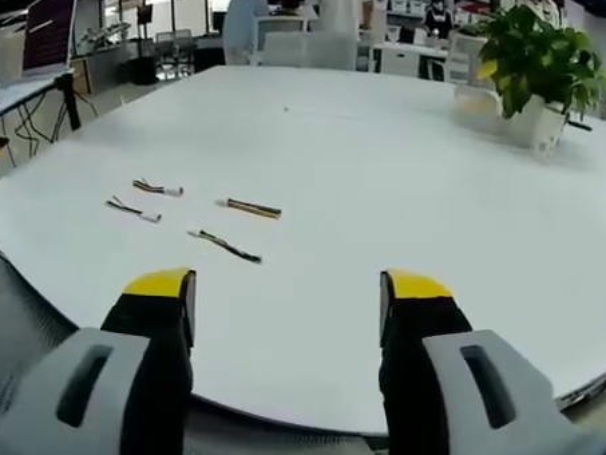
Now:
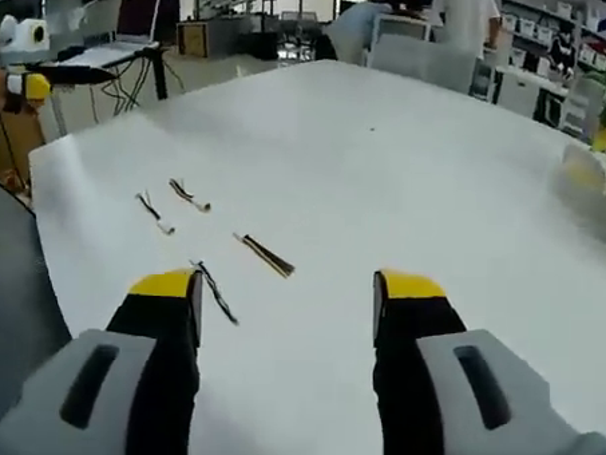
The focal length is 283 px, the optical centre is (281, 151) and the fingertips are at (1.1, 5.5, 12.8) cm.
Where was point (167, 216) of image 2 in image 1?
[147, 208]
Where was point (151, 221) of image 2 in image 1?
[133, 217]
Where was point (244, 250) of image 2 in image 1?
[232, 211]
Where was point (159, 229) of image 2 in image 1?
[145, 220]
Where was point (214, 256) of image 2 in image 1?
[208, 222]
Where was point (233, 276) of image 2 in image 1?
[234, 231]
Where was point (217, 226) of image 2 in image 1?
[197, 202]
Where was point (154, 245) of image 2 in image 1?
[145, 234]
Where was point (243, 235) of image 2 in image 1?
[226, 199]
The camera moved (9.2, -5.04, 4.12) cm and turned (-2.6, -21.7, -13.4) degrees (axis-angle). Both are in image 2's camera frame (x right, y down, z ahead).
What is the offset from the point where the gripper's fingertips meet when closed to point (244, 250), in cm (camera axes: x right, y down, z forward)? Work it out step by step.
Match in image 1: (232, 211)
Lens distortion: small
Corrected for the turn = (232, 211) rotated by (2.6, 21.7, 13.4) degrees = (328, 197)
Shift in x = 328 - 244 = 84 px
Pixels from centre = 328 - 281 = 47 px
Depth = (focal length * move right - pixels from centre * move ahead) / shift = (283 * 9.2 - 47 * 4.12) / 84 = (2603.6 - 193.64) / 84 = 2409.96 / 84 = 28.7 cm
Right of the camera ~ -4.0 cm
Down from the camera ~ 10.6 cm
From the fingertips = (right, down, depth) - fingertips = (-4.0, 10.6, 28.7) - (1.1, 5.5, 12.8) = (-5.1, 5.1, 15.9) cm
Between the fingers? no
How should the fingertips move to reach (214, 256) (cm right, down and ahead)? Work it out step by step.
Match in image 1: (208, 222)
Lens distortion: small
Corrected for the turn = (208, 222) rotated by (2.6, 21.7, 13.4) degrees = (304, 201)
Shift in x = 304 - 214 = 90 px
Pixels from centre = 304 - 281 = 23 px
Depth = (focal length * move right - pixels from centre * move ahead) / shift = (283 * 9.2 - 23 * 4.12) / 90 = (2603.6 - 94.76) / 90 = 2508.84 / 90 = 27.9 cm
Right of the camera ~ -7.1 cm
Down from the camera ~ 11.1 cm
From the fingertips = (right, down, depth) - fingertips = (-7.1, 11.1, 27.9) - (1.1, 5.5, 12.8) = (-8.2, 5.6, 15.1) cm
Between the fingers? no
